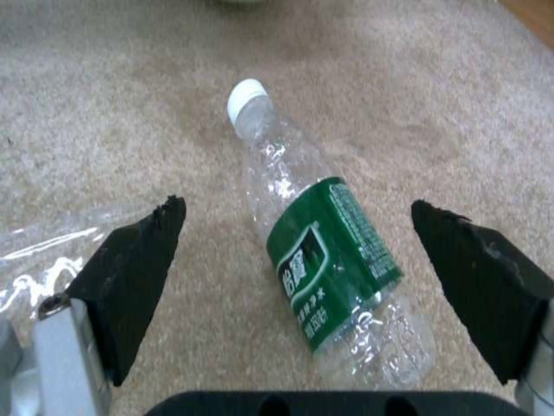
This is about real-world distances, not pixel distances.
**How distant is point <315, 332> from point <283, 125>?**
Somewhere around 0.098 meters.

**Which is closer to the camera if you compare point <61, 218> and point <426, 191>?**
Point <61, 218> is closer.

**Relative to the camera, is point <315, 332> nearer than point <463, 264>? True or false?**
false

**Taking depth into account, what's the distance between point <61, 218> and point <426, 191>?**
Around 0.291 meters.

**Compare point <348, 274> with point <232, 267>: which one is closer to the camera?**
Point <348, 274> is closer.

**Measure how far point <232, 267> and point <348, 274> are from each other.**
Best guess: 0.083 meters.

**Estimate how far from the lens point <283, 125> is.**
About 0.183 meters from the camera.

